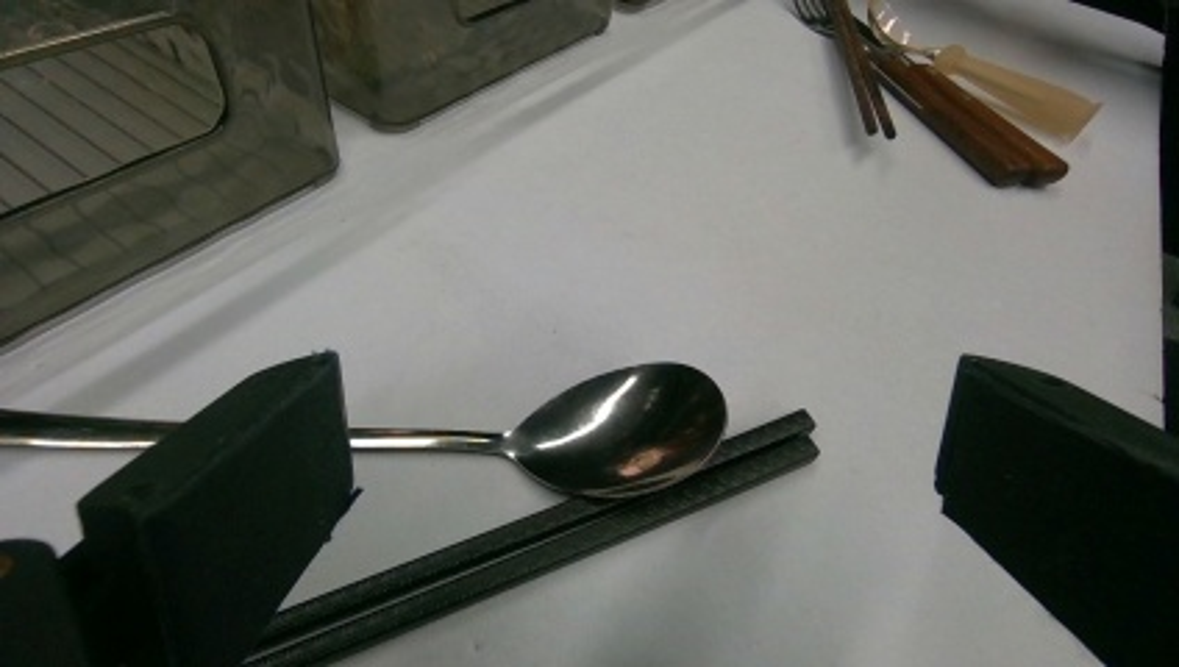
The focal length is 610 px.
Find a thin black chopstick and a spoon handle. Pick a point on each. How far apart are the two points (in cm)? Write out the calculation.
Thin black chopstick: at (379, 607), depth ≈ 12.2 cm
Spoon handle: at (31, 429), depth ≈ 13.6 cm
Gap across the image ≈ 9.0 cm
Depth gap = 13.6 − 12.2 = 1.4 cm
Straight-line distance = √(gap across the image² + depth gap²) = √(9.0² + 1.4²) = 9.1 cm
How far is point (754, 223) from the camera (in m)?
0.225
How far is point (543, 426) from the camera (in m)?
0.149
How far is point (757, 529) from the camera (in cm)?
14.7
